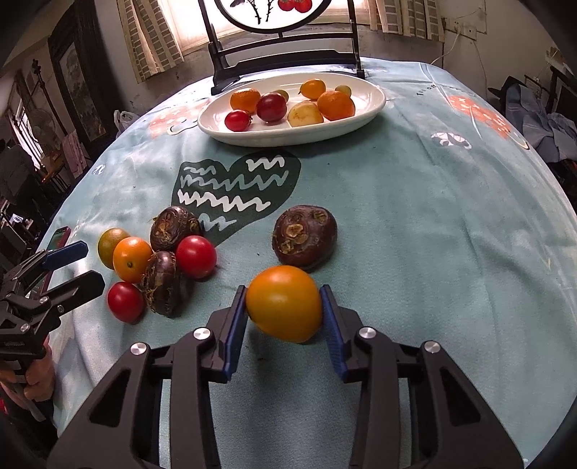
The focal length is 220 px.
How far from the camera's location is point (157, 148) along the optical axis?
30.8 centimetres

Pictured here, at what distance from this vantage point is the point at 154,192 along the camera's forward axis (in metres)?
0.23

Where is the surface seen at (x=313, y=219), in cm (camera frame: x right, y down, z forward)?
(1.7, -1.0, 13.5)

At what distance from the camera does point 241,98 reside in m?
0.27

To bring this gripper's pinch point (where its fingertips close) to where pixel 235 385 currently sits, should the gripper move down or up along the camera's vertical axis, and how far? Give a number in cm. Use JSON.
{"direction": "down", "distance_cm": 4.8}

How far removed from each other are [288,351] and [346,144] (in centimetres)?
20.0

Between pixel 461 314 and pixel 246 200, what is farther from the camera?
pixel 246 200

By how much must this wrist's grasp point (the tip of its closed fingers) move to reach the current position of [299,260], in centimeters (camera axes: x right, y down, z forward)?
(0.7, -2.2, 0.1)

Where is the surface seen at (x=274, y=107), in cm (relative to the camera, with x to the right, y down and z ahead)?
(-1.4, -15.5, 23.7)

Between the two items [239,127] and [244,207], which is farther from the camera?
[239,127]

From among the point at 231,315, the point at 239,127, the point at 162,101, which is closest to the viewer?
the point at 231,315

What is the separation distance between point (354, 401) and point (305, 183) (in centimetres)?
16.4

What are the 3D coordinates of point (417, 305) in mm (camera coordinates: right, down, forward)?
(77, 41, 110)

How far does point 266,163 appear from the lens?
8.31 inches

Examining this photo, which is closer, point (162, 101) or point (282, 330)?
point (282, 330)

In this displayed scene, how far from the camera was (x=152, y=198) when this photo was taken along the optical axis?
0.740 feet

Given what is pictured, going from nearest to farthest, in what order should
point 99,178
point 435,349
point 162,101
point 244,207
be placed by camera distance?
1. point 435,349
2. point 244,207
3. point 99,178
4. point 162,101

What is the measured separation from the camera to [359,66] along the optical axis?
35.9cm

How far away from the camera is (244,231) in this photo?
168mm

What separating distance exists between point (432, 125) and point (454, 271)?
189 mm

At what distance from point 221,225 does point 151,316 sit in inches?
3.64

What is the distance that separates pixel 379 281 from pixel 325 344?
4.9 centimetres

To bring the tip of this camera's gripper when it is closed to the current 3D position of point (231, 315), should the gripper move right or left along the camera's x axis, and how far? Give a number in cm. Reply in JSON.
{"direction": "left", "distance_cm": 2.5}

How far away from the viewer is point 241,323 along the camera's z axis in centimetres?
9.7

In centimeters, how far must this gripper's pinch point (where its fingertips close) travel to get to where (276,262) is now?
2.8

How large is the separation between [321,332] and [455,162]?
0.20 meters

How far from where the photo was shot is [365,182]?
175 mm
